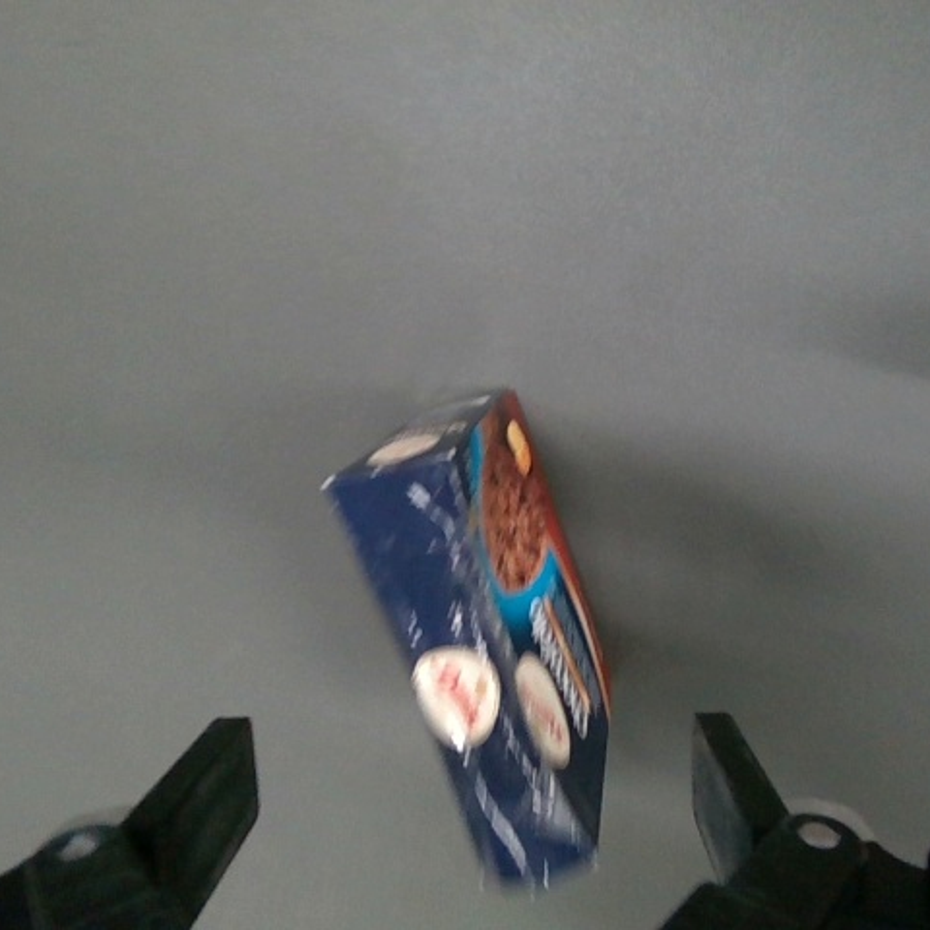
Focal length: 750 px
in my own camera frame should I move up or down so I'm pointing straight at the cookie box @ (x=489, y=638)
Options: up | down
up

